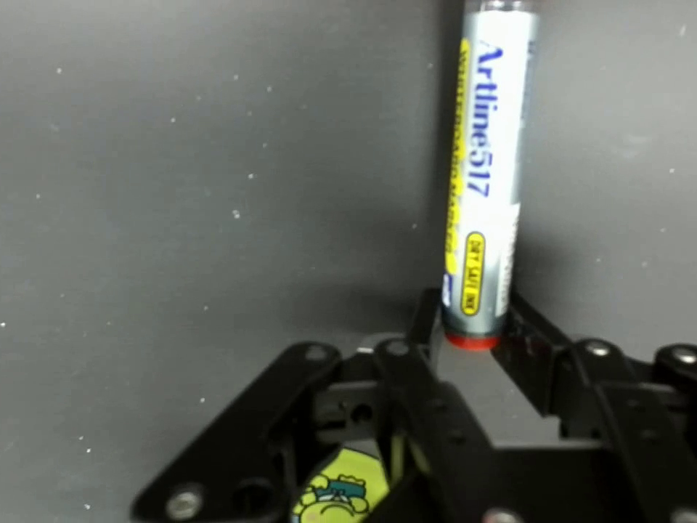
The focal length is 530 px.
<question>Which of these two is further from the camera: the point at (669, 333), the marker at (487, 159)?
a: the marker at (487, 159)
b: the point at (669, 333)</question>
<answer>b</answer>
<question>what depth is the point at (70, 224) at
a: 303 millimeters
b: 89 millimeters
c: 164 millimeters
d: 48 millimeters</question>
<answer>c</answer>
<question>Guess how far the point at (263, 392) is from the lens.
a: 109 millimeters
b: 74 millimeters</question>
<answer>a</answer>
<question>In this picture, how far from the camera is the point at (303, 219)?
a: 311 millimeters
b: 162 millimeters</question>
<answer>b</answer>
